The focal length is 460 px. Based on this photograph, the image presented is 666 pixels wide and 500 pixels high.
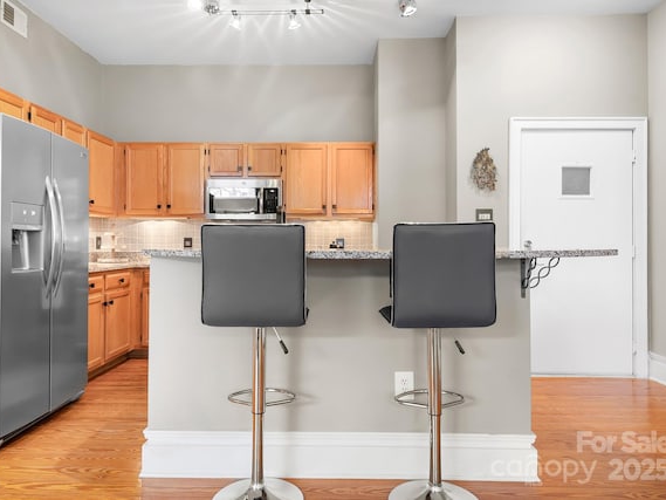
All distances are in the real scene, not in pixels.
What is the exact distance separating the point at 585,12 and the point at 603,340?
8.88 ft

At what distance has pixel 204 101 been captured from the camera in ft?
16.3

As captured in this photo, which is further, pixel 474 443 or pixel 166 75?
pixel 166 75

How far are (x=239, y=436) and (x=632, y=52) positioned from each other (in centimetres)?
421

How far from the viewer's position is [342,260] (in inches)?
85.6

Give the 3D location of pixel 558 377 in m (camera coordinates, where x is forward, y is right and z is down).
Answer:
(3.83, 1.86, 1.05)

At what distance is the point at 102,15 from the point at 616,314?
4972 millimetres

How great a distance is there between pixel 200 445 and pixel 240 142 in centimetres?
352

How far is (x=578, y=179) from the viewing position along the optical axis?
388 cm

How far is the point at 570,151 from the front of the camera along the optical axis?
3865mm

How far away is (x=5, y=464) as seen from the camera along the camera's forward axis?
2.24 meters

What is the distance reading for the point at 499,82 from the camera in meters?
3.86

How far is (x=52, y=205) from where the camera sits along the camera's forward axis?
2.73 meters

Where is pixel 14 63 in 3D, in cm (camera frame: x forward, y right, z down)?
(350, -247, -144)

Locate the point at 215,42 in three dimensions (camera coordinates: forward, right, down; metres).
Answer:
(4.37, -1.12, -1.99)

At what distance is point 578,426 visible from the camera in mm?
2787

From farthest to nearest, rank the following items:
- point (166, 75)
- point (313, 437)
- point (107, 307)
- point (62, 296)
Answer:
point (166, 75) > point (107, 307) > point (62, 296) > point (313, 437)

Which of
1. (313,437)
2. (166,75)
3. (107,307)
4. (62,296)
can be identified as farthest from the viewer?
(166,75)

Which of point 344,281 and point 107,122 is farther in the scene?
point 107,122

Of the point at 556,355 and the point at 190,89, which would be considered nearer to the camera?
the point at 556,355

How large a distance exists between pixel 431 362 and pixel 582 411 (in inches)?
70.5

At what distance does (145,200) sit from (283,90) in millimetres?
1884

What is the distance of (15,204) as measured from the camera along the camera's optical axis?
2445 millimetres
